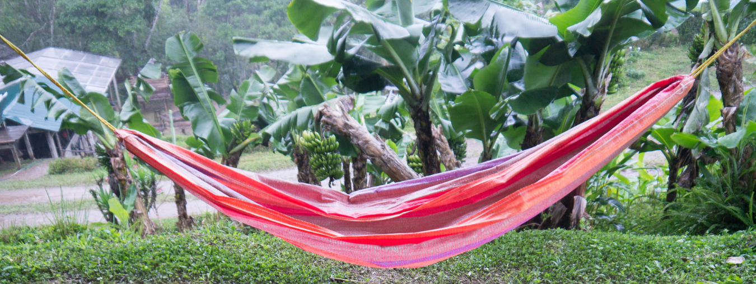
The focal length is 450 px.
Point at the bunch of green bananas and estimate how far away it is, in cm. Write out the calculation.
Location: (322, 155)
Edge pixels: (306, 130), (338, 178)
Span in pixels = sqrt((338 - 306)**2 + (178 - 130)**2) = 58 px
Actual span ~ 62.7 cm
Distance = focal length * actual span / span in pixels = 450 * 62.7 / 58 = 486.5 cm
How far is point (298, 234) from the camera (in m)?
3.215
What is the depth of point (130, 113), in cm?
620.1
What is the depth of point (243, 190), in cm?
366.6
